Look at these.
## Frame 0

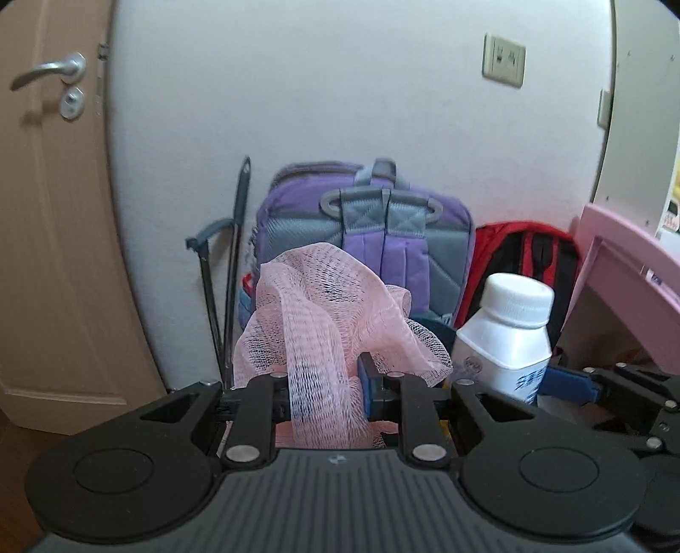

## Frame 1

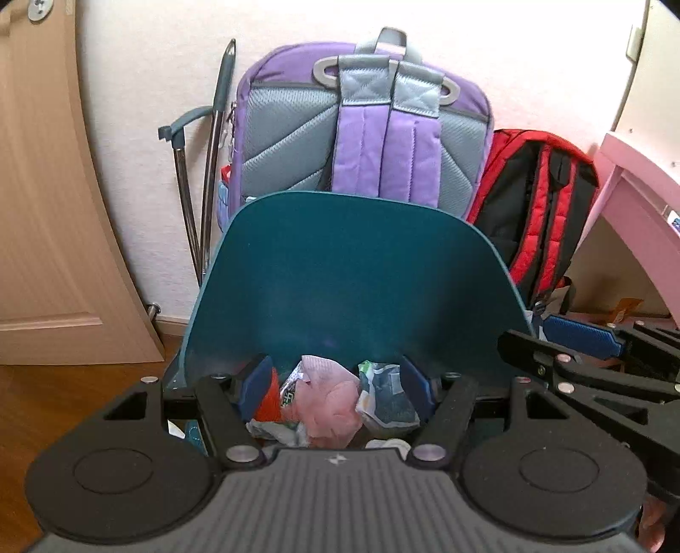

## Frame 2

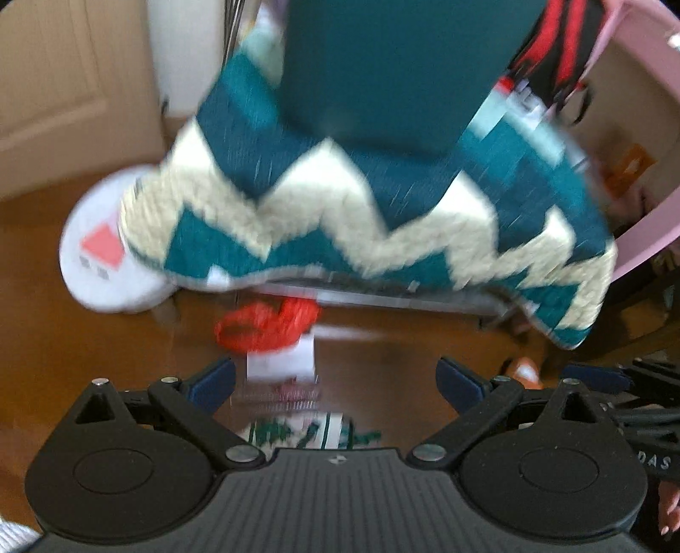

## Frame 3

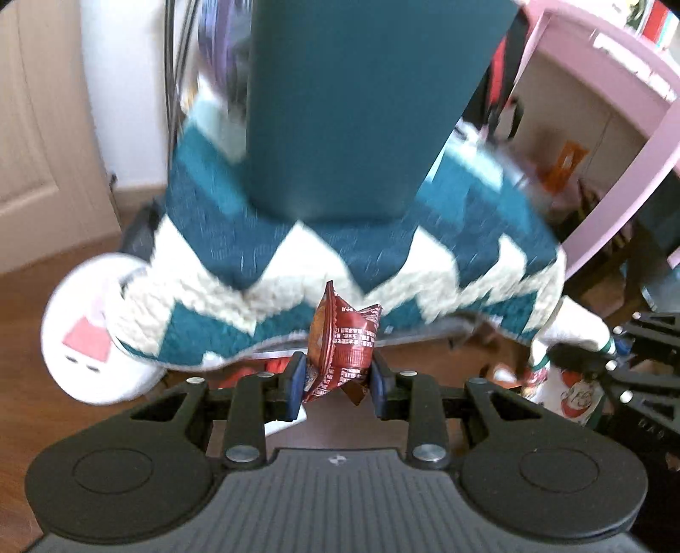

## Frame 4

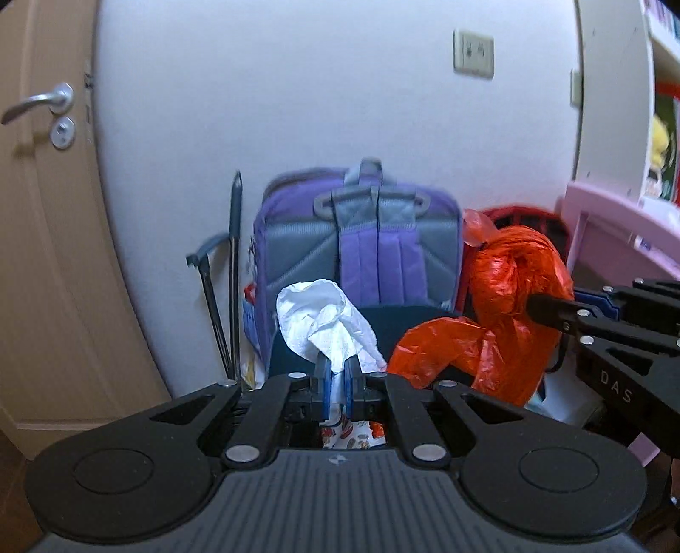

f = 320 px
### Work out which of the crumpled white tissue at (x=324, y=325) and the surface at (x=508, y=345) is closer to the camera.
the crumpled white tissue at (x=324, y=325)

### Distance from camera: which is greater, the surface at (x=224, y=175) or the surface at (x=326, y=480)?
the surface at (x=224, y=175)

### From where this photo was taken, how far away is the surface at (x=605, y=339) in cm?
~10.1 centimetres

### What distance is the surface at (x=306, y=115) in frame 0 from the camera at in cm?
~47.0 centimetres

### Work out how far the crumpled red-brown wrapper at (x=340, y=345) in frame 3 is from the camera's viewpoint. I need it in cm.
~13.1 centimetres

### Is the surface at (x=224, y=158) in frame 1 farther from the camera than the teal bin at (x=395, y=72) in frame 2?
yes

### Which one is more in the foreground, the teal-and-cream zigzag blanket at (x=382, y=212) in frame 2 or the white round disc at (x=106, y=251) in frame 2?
the teal-and-cream zigzag blanket

